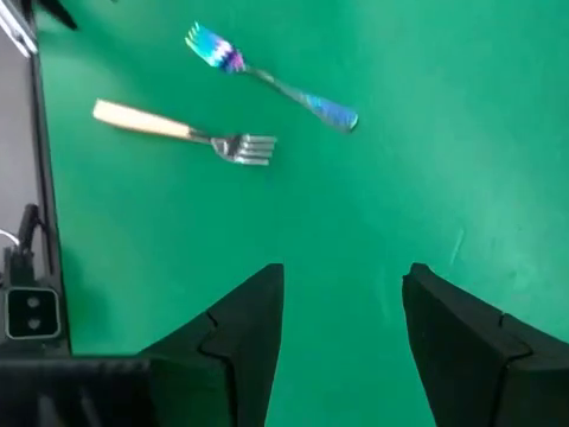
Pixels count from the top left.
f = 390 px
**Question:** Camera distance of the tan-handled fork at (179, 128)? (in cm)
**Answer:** 34.5 cm

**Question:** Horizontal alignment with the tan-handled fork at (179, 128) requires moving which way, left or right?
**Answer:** left

